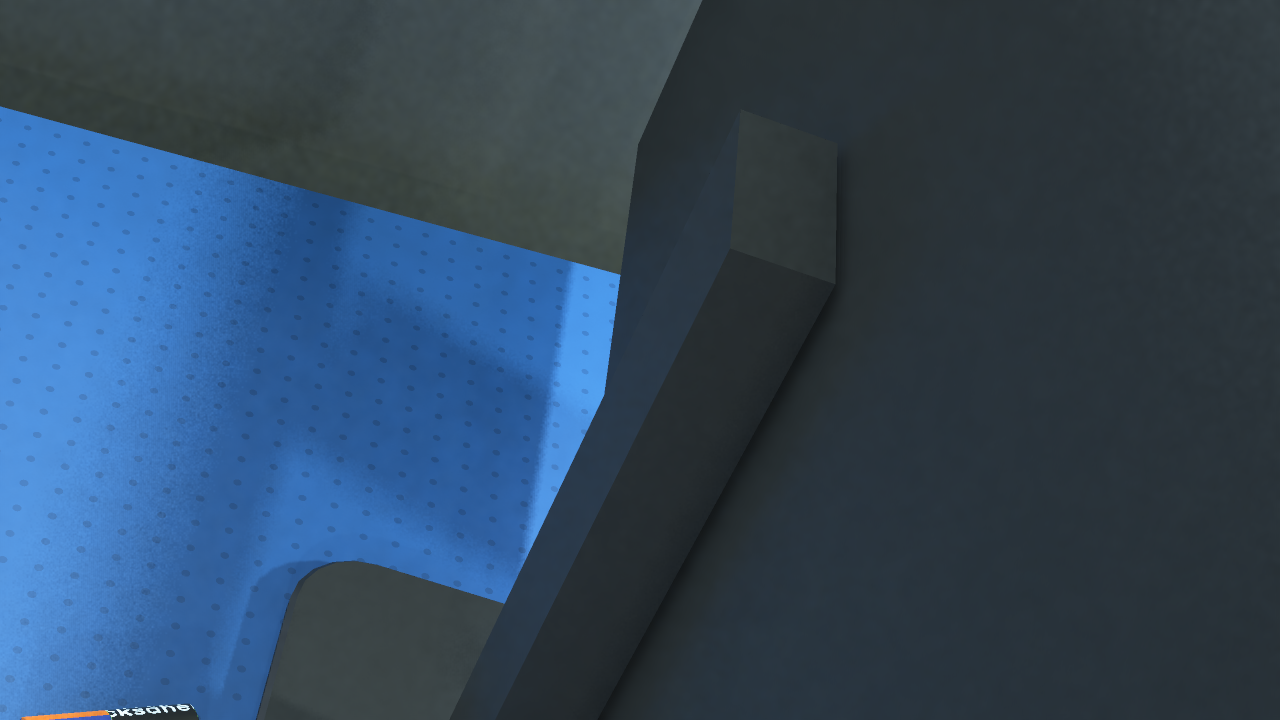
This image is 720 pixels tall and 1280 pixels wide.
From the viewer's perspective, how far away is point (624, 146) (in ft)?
3.140

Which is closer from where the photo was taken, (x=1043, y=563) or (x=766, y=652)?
(x=1043, y=563)

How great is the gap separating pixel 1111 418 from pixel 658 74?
0.636 m

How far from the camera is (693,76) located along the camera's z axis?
0.790m

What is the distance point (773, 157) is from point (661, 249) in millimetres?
225

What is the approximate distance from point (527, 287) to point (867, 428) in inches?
18.91

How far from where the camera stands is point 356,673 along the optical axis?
0.712 m

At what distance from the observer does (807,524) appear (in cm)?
45.1

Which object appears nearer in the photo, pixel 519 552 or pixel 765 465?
pixel 765 465

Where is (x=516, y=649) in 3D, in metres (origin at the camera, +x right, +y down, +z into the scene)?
(-0.033, 0.078, 0.591)

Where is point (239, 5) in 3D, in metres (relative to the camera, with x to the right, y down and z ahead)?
(-0.165, -0.146, 0.907)

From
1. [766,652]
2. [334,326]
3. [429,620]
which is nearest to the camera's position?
[766,652]

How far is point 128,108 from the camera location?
94.1cm

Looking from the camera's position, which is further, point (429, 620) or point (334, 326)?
point (334, 326)

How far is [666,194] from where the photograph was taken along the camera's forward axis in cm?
76.4

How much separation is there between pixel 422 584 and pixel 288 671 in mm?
65

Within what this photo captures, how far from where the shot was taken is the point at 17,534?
71.7cm

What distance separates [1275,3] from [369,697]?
18.38 inches

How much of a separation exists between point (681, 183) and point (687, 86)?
68 mm

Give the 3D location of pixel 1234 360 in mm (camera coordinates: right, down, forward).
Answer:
(75, 0, 279)

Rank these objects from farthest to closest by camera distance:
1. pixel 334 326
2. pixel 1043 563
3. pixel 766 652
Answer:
pixel 334 326
pixel 766 652
pixel 1043 563

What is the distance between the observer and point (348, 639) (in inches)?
28.37

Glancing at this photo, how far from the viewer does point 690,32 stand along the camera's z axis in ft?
2.728
